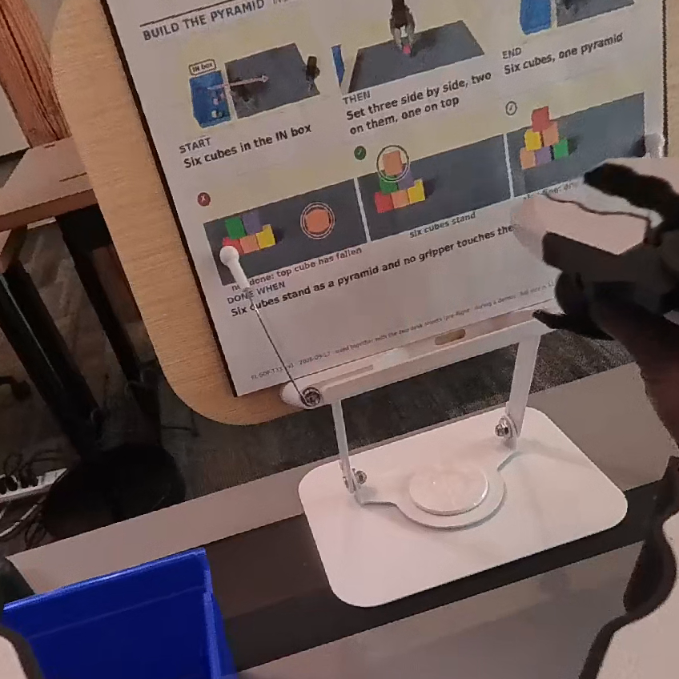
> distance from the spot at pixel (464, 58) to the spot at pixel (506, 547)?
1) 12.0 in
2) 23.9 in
1
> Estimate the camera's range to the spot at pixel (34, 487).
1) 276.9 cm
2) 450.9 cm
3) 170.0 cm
3
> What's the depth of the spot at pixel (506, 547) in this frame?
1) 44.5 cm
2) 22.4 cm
1
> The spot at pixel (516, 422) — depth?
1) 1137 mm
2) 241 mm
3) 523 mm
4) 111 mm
3
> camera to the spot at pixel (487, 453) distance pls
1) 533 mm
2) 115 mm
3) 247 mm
1
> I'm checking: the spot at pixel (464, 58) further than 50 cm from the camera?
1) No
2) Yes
1
